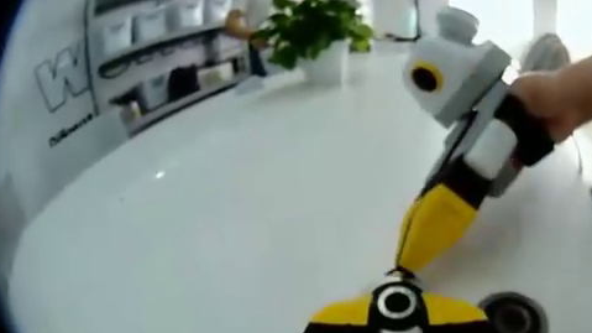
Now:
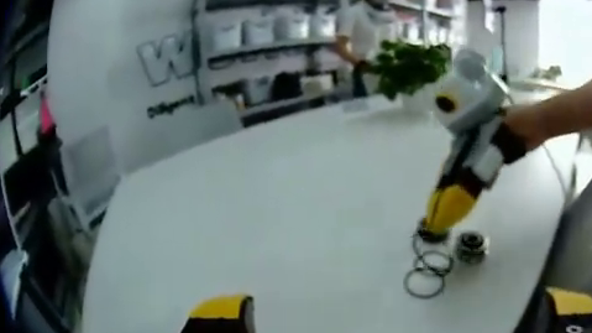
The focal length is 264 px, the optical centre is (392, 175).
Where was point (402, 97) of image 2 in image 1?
[303, 63]
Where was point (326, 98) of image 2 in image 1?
[225, 88]
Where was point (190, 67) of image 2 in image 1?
[86, 80]
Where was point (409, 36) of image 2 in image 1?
hidden
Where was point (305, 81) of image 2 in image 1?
[203, 73]
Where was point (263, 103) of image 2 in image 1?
[160, 106]
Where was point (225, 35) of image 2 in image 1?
[115, 35]
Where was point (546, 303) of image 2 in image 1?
on the gripper
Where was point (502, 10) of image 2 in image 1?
out of view
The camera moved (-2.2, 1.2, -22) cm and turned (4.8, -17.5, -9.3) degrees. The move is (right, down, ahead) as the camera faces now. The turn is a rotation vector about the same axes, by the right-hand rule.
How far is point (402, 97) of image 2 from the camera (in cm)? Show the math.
In image 1: (303, 63)
Lens distortion: too large to triangulate
Estimated depth: about 101.1 cm
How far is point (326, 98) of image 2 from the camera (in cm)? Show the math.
In image 1: (225, 88)
Lens distortion: too large to triangulate
Estimated depth: about 290.1 cm
